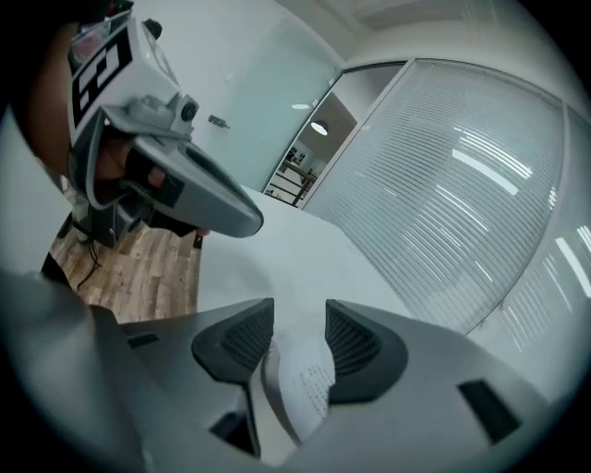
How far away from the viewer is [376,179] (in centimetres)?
60.1

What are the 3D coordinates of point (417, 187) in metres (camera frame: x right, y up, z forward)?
(0.488, 0.185, 0.454)

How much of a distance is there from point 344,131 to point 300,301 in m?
3.653

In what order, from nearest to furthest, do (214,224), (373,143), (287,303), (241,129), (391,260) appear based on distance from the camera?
1. (214,224)
2. (287,303)
3. (391,260)
4. (373,143)
5. (241,129)

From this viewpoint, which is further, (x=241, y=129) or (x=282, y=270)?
(x=241, y=129)

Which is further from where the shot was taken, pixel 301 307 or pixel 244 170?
pixel 244 170

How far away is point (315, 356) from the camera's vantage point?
0.407 feet

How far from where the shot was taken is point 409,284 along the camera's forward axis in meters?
0.422

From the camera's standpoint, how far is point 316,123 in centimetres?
260.9

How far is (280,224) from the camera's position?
0.342 metres

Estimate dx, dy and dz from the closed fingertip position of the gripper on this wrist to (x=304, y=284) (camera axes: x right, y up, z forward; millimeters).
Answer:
(16, -29, 110)

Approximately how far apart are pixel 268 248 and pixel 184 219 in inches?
6.98

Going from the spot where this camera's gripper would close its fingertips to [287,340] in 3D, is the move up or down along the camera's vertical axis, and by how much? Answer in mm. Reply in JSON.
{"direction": "down", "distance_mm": 62}

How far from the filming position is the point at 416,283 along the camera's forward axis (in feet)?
1.329

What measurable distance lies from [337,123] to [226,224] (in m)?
3.587

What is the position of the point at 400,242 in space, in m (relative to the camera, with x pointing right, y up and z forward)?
(0.402, -0.038, 0.481)

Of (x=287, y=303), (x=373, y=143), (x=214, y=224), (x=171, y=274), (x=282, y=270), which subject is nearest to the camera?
(x=214, y=224)

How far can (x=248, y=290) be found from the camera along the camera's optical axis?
15.7cm

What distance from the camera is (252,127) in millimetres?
1131

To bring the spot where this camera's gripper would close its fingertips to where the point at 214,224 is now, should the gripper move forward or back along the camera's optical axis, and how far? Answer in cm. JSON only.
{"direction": "back", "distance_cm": 2.8}

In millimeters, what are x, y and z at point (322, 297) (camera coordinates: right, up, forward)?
(39, -105, 212)

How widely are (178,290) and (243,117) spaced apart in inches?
61.65

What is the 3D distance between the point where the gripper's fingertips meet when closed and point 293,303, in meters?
0.079

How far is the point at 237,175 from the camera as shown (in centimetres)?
138.7

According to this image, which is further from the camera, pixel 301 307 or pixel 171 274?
pixel 171 274

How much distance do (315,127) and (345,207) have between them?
9.783ft

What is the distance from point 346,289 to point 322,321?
12.1 cm
